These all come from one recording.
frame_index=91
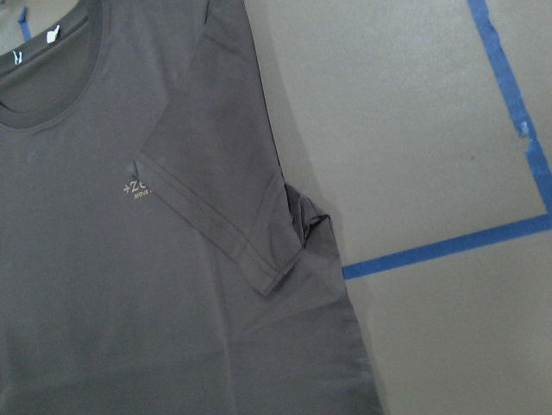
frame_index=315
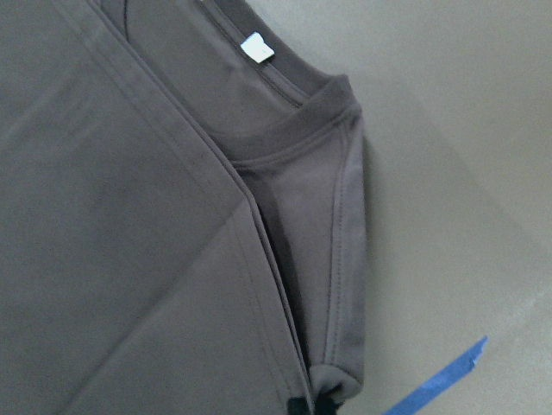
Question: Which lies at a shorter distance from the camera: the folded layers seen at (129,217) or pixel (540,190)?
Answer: pixel (540,190)

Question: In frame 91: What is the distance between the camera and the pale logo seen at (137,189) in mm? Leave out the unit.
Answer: 357

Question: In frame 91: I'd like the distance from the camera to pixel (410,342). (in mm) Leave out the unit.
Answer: 270

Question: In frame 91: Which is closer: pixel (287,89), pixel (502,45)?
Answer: pixel (502,45)

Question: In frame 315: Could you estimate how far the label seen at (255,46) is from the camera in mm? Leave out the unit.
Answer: 242

